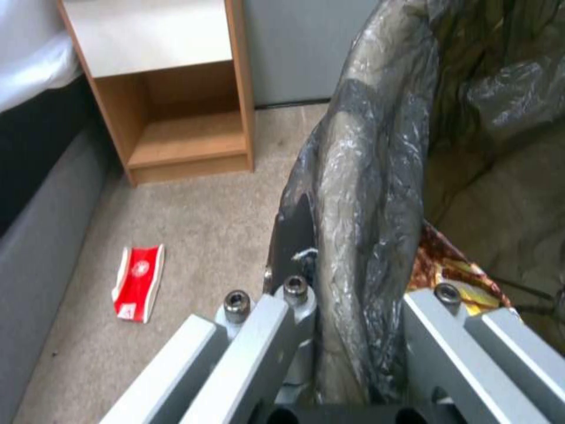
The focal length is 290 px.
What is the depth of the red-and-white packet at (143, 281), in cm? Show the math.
Physical size ≈ 10.5 cm
Edges: (117, 274), (158, 286)
Size in pixels = √((158 − 117)² + (286 − 274)²) = 43 px
Distance from the camera = focal length × physical size / size in pixels = 290 × 10.5 / 43 = 70.8 cm
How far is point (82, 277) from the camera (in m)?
0.717
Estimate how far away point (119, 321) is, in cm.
63.5
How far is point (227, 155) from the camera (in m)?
0.880
